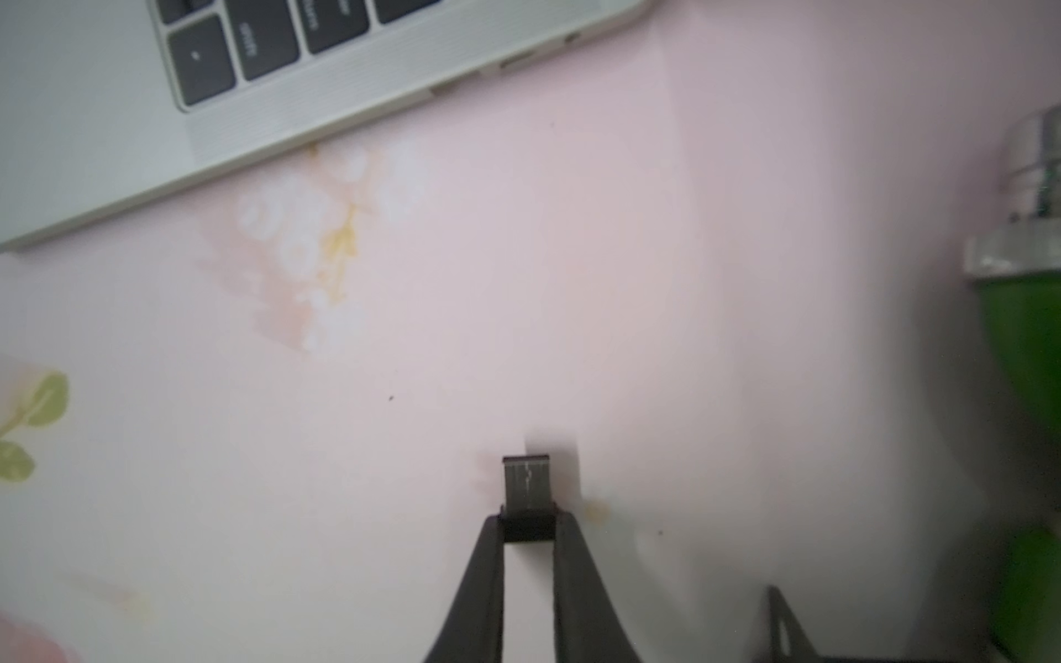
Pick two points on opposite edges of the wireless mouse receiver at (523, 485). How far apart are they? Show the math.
Real span: about 1.2 cm
Edge pixels: (504, 486), (550, 485)
Span in the image = sqrt((550 - 504)^2 + (486 - 485)^2) = 46 px
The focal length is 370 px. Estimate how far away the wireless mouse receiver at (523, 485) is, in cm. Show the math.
Depth = focal length * real span / span in the image = 370 * 1.2 / 46 = 9.7 cm
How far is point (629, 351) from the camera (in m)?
0.094
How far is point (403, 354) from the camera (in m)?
0.103
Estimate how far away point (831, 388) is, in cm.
8.8
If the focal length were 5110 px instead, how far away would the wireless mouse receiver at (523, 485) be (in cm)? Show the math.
Depth = focal length * real span / span in the image = 5110 * 1.2 / 46 = 133.3 cm
